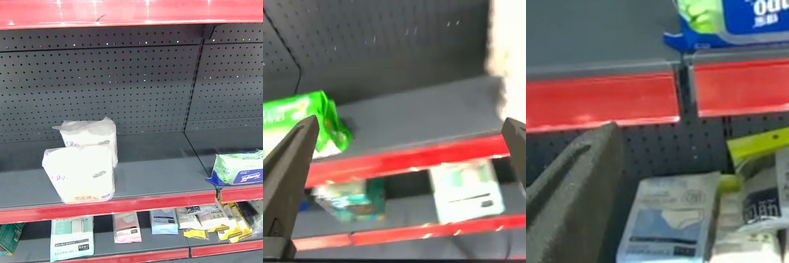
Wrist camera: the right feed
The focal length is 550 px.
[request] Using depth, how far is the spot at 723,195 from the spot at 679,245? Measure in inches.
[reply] 4.4
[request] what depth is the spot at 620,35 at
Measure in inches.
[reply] 18.5
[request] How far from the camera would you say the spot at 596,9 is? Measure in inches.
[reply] 20.4
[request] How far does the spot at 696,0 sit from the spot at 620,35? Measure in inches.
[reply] 3.9
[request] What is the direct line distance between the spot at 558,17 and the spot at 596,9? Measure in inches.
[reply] 1.3
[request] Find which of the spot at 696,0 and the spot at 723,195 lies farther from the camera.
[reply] spot at 723,195
